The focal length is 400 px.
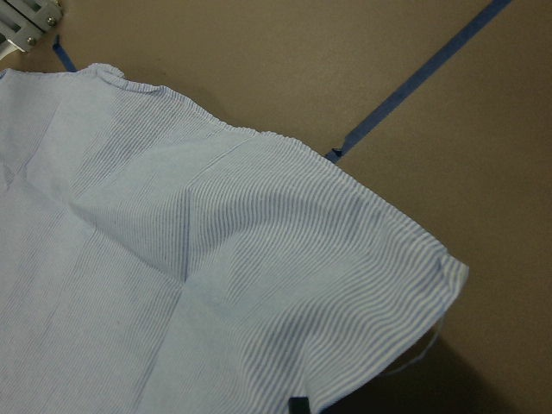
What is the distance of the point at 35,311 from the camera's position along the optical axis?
32.4 centimetres

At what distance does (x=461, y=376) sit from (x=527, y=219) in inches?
3.73

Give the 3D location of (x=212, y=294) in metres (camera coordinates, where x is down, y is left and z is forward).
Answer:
(0.051, 0.037, 0.231)

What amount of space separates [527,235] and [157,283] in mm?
227

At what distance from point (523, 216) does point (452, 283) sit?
0.272ft

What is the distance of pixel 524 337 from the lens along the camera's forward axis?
207 mm

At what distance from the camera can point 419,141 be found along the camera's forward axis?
26.2 centimetres

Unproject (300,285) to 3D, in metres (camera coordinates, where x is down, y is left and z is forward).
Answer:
(0.039, -0.012, 0.198)

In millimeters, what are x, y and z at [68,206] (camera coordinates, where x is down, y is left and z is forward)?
(1, 172, 328)

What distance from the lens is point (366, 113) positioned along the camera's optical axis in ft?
0.926

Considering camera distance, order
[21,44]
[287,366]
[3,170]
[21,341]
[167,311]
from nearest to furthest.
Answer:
[287,366] → [167,311] → [21,341] → [3,170] → [21,44]

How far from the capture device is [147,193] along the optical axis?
0.892 ft

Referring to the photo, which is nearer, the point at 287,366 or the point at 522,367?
the point at 287,366

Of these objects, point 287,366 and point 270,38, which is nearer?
point 287,366

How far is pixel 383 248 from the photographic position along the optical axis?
198 millimetres

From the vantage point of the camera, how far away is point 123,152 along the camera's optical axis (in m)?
0.311

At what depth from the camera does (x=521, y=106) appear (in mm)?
245

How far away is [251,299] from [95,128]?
0.218 m

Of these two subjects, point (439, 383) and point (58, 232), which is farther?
point (58, 232)

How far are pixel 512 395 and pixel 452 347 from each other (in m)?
0.035

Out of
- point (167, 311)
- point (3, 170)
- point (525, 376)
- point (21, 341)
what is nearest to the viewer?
point (525, 376)

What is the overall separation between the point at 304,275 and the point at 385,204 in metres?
0.056

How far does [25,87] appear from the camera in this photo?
40.2 centimetres
